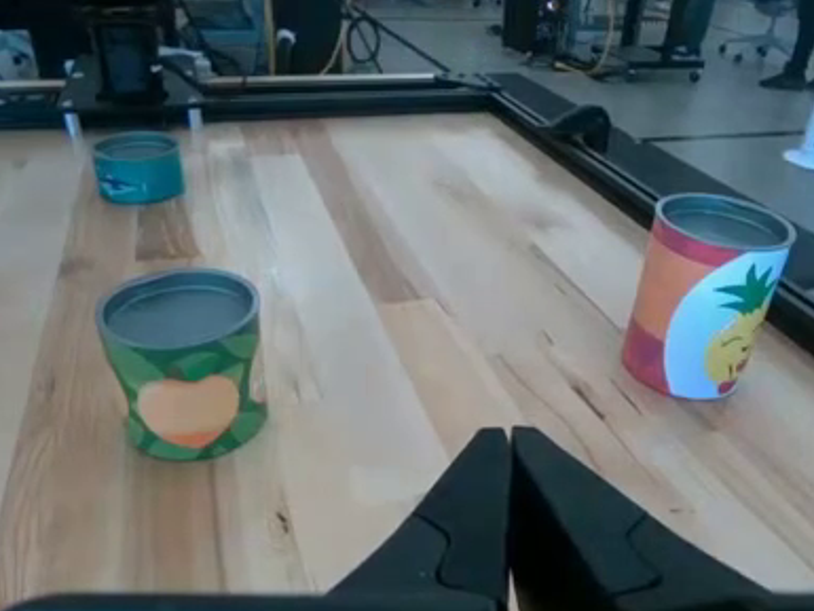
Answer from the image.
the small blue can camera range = 496 mm
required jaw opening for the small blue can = 60 mm
